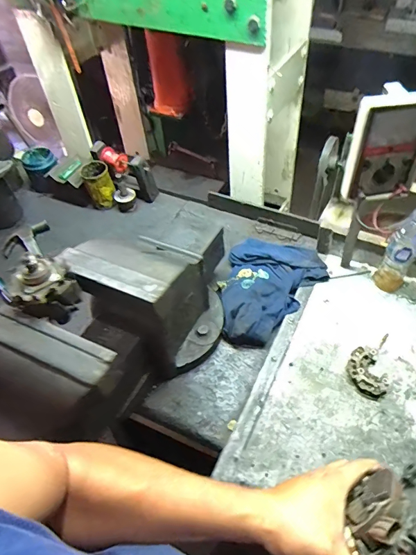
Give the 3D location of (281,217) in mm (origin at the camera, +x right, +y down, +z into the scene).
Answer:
(199, -162, 1042)

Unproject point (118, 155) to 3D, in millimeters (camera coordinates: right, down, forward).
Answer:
(-245, -337, 1103)

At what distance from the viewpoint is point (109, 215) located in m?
1.127

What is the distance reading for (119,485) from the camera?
39.6 cm

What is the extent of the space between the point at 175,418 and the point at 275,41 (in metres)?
0.982

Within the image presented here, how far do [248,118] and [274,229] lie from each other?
295mm

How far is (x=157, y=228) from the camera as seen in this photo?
1.129 meters

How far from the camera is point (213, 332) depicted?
81.9cm

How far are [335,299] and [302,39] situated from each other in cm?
72.7

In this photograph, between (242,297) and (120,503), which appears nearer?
(120,503)

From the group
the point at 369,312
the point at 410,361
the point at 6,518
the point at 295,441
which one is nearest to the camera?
the point at 6,518

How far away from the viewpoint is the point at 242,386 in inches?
30.19

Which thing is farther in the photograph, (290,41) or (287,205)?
(287,205)

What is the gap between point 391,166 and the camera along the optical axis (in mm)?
653

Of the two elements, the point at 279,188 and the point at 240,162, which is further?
the point at 279,188

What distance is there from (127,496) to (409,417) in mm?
516

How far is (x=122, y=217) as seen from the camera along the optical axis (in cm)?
112.8

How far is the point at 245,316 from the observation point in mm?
810

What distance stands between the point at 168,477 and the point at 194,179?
48.41 inches

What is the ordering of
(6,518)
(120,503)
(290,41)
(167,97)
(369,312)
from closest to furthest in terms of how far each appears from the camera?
(6,518) < (120,503) < (369,312) < (290,41) < (167,97)

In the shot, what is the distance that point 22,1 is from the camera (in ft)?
3.585

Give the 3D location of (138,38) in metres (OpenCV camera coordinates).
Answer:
(-0.193, -0.672, 1.130)

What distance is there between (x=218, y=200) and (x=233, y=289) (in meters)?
0.356
